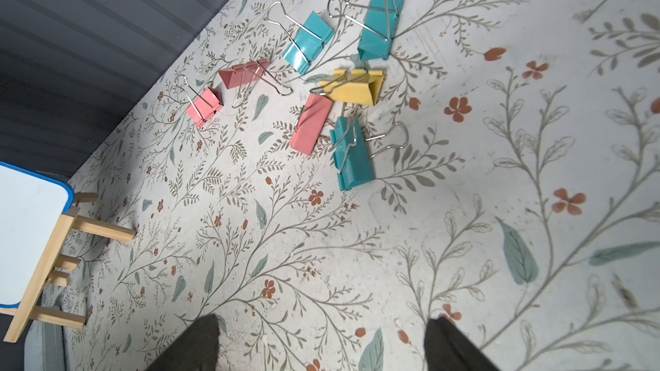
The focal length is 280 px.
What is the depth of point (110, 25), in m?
0.444
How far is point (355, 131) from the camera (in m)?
0.199
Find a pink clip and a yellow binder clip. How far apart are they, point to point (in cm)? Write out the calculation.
Pink clip: at (244, 73), depth ≈ 29.4 cm
Yellow binder clip: at (353, 87), depth ≈ 22.4 cm
Offset in the image plane ≈ 11.4 cm
Depth offset = 29.4 - 22.4 = 7.0 cm
Straight-line distance = √(offset in the image plane² + depth offset²) = √(11.4² + 7.0²) = 13.4 cm
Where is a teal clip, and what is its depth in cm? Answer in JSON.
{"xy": [310, 41], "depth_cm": 27.3}
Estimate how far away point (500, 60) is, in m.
0.182
